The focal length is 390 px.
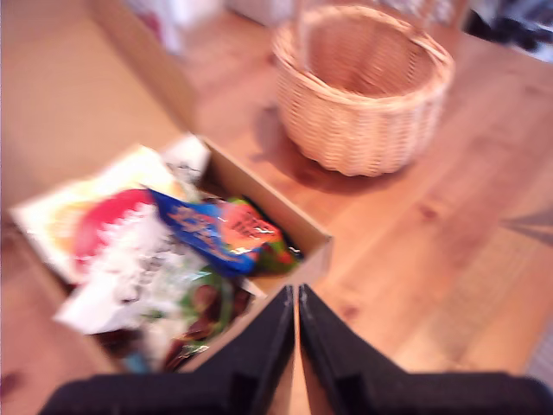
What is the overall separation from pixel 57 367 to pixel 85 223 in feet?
0.419

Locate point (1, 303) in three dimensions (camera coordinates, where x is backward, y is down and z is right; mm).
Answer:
(-382, 89, -275)

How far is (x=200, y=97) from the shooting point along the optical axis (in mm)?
616

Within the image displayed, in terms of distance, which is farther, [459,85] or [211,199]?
[459,85]

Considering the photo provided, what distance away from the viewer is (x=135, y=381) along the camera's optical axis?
57 mm

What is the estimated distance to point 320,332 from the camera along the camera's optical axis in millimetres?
96

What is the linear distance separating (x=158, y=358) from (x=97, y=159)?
20.8cm

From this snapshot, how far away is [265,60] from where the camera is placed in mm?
690

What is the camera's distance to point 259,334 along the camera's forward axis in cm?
9.6

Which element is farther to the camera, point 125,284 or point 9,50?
point 9,50

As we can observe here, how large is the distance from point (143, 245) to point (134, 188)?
0.196 feet

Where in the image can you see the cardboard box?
[311, 246]

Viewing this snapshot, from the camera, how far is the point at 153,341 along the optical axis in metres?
0.326

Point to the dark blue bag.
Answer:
(212, 232)

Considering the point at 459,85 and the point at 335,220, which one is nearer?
the point at 335,220

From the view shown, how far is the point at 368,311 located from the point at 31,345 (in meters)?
0.311

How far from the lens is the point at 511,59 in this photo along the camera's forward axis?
2.223 ft

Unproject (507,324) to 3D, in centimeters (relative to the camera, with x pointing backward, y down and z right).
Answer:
(-36.4, 10.4, 20.9)

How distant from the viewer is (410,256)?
1.363ft
